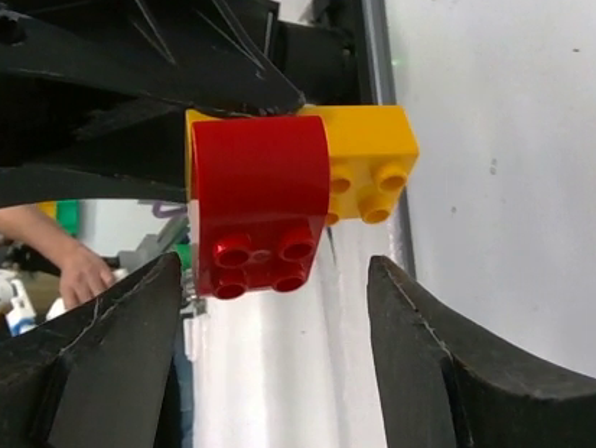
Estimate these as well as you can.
Question: How far away along the pointing direction is the red lego seen at [260, 169] from the gripper fingertips, in inches?
Answer: 0.3

Question: Follow the gripper's pointing line: does it get within 1.8 inches of the red lego seen at [260, 169]? True or false?
Answer: true

